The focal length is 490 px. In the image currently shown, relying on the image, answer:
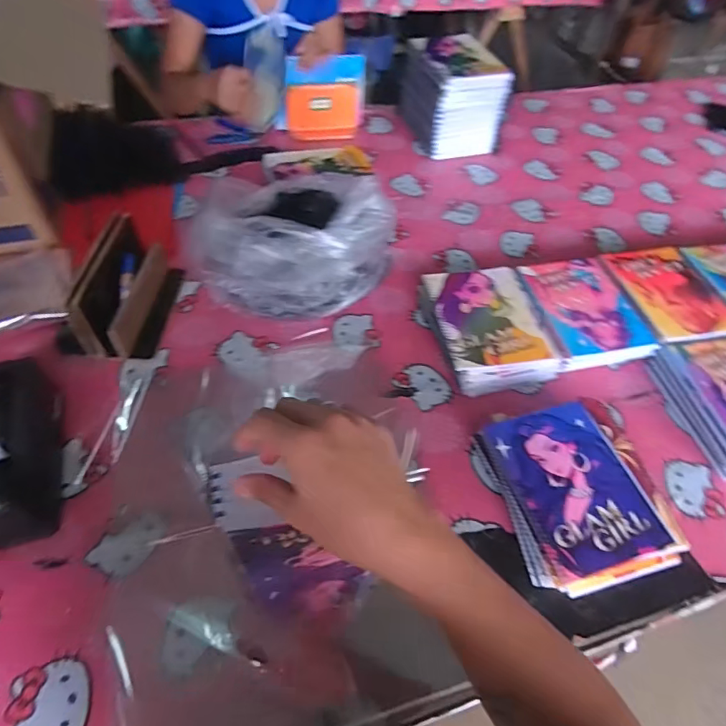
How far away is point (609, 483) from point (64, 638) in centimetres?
62.4

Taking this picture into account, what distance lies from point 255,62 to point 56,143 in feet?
1.40

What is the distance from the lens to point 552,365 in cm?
73.5

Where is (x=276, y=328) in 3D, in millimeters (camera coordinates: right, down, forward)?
(-141, -57, 803)

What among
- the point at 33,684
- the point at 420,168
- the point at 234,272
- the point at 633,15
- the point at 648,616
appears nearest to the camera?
the point at 33,684

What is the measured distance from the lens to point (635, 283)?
84.3cm

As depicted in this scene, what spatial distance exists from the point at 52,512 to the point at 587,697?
22.84 inches

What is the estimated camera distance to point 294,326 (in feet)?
2.65

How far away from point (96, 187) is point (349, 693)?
38.64 inches

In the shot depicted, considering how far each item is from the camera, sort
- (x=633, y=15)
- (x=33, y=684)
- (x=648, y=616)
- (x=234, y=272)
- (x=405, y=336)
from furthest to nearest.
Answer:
(x=633, y=15) → (x=405, y=336) → (x=234, y=272) → (x=648, y=616) → (x=33, y=684)

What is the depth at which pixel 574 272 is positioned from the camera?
0.85 m

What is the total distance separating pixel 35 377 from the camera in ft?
2.05

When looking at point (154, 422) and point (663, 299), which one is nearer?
point (154, 422)

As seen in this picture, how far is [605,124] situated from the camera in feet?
4.36

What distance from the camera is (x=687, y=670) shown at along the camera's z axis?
1.29 metres

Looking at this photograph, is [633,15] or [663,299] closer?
[663,299]

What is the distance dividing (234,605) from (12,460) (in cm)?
30.3

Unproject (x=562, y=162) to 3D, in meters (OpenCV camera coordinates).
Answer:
(0.478, -0.482, 1.185)

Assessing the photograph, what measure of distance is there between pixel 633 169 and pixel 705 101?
565 millimetres

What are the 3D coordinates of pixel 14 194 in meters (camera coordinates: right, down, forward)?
(-0.552, -0.268, 0.781)

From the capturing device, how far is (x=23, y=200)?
799 millimetres

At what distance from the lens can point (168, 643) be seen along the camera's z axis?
0.51 metres

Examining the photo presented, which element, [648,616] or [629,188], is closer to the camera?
[648,616]
